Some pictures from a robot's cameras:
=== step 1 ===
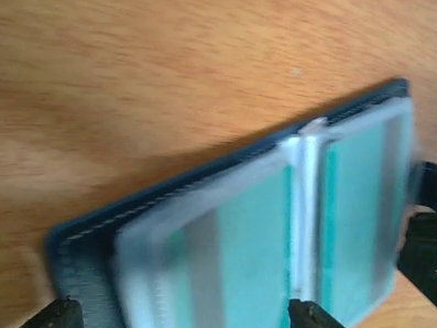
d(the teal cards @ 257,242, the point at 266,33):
6.1 cm
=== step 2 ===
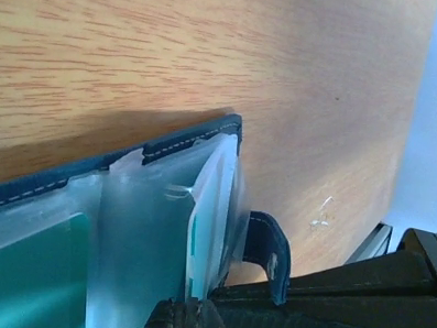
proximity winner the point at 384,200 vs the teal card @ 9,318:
the teal card @ 9,318
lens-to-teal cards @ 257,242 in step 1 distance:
13.0 cm
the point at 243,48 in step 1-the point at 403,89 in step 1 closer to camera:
the point at 243,48 in step 1
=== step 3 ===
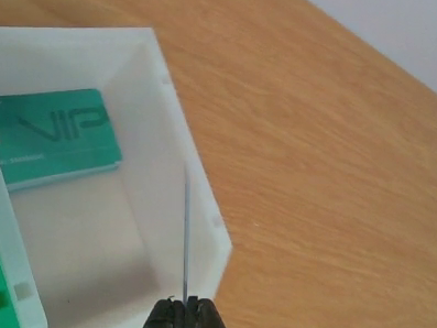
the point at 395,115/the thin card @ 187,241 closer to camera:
the thin card @ 187,241
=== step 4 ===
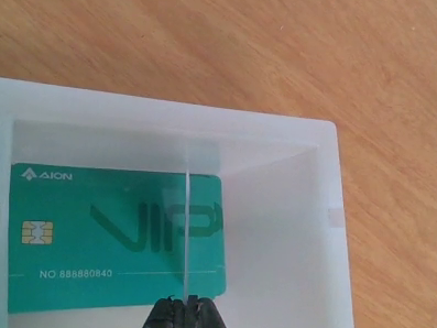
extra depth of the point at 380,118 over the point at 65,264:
13.9 cm
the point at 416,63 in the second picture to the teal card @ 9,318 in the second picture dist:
54.8 cm
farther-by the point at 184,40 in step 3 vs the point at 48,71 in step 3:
14.5 cm
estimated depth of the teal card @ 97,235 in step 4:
16.4 cm
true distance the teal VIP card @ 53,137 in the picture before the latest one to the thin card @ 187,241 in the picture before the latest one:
10.5 cm
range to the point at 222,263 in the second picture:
14.9 cm
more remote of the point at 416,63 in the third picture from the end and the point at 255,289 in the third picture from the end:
the point at 416,63 in the third picture from the end
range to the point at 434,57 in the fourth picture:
33.9 cm
